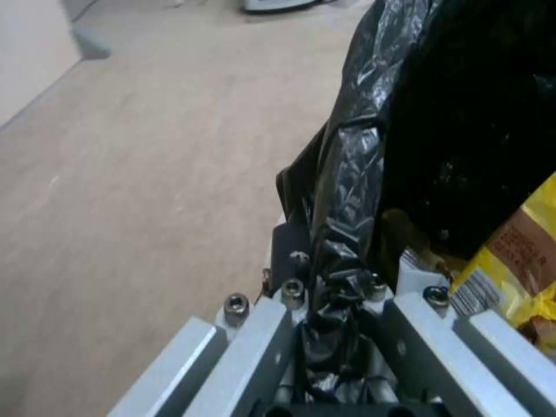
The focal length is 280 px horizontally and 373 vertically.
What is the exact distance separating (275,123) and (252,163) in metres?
0.15

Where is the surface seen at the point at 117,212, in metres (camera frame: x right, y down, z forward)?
(-0.410, 0.003, 0.723)

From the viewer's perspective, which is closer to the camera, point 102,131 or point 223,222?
point 223,222

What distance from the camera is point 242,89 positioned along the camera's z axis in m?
1.01

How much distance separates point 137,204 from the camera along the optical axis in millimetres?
731

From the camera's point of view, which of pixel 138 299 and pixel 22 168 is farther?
pixel 22 168

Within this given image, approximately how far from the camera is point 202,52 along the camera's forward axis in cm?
125.9

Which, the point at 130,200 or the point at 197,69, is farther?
the point at 197,69

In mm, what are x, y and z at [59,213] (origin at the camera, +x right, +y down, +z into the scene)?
(-587, 5, 755)

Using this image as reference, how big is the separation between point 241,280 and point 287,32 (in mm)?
999

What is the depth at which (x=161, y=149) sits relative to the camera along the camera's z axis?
2.822ft

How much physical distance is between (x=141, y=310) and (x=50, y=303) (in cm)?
21.6

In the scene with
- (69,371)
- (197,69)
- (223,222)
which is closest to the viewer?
(69,371)

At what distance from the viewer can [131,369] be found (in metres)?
0.49

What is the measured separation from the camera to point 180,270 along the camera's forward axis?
0.59m

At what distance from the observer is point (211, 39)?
1.34 m

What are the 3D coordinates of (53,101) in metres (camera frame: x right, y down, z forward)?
(-0.940, -0.345, 1.177)

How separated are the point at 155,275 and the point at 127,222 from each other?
0.17 m

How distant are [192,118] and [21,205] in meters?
0.52

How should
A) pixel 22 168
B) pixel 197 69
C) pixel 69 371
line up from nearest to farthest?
1. pixel 69 371
2. pixel 22 168
3. pixel 197 69

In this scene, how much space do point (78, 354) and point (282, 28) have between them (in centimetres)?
120.1

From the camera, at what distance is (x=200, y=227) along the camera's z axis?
65.5 centimetres

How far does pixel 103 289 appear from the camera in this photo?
59.4 cm
